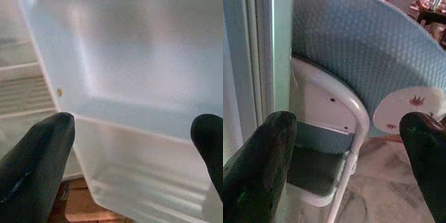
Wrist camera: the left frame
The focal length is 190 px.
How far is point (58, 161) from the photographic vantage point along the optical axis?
82 mm

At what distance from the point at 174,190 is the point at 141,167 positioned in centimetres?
9.8

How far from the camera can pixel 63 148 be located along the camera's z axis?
3.43 inches

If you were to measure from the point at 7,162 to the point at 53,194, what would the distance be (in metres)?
0.025

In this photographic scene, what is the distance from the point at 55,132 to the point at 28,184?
0.021 metres

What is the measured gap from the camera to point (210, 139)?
8.4 centimetres

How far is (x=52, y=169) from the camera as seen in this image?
76 mm

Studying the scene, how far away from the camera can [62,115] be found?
3.75 inches

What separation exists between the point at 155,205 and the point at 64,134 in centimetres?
50.1

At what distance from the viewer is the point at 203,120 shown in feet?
0.300

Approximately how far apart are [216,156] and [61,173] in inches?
2.71

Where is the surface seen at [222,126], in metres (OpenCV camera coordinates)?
(0.047, 0.006, 0.078)

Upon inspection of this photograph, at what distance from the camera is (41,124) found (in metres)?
0.081

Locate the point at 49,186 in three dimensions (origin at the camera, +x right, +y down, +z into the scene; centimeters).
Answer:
(-2.4, 2.8, 7.3)

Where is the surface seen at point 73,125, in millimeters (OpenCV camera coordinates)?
(-20, 8, 102)

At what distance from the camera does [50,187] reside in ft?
0.243

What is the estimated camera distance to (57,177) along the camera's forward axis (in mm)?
82
